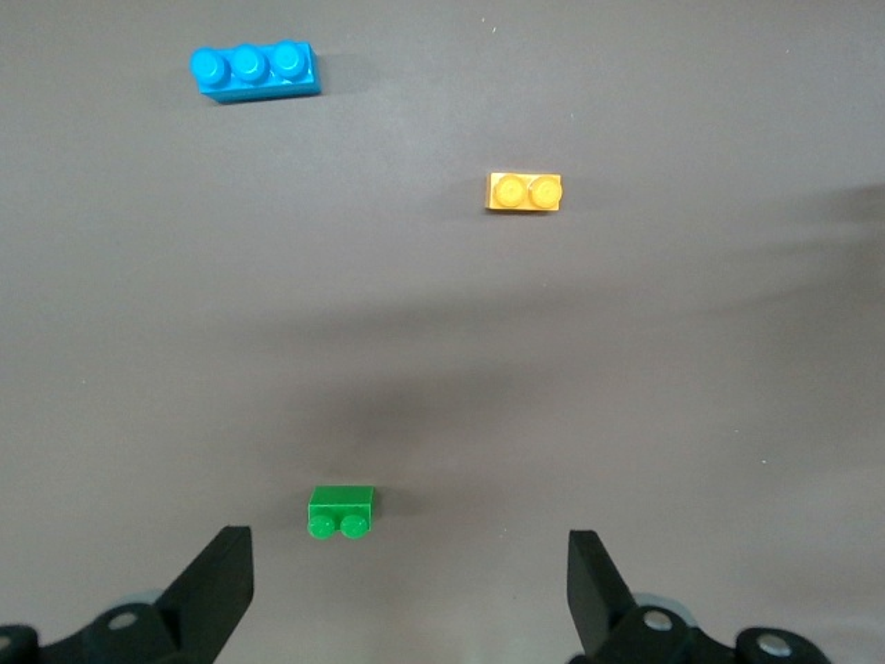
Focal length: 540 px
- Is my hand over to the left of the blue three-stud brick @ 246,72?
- Nope
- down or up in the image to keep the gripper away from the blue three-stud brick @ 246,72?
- Down
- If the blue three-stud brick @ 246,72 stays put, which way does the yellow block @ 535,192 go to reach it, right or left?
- Left
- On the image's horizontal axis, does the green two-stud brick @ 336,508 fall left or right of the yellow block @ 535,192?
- Left
